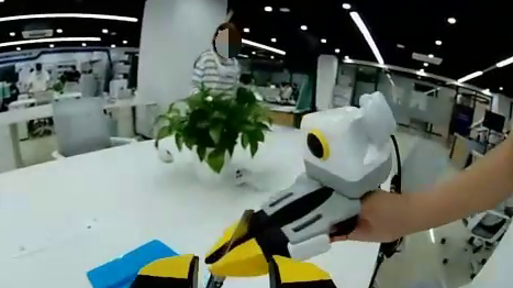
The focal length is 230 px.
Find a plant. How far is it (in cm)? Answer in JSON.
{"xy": [209, 124], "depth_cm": 67.1}
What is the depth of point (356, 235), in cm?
20.6
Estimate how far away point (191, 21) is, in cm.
269.1
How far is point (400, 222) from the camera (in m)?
0.17
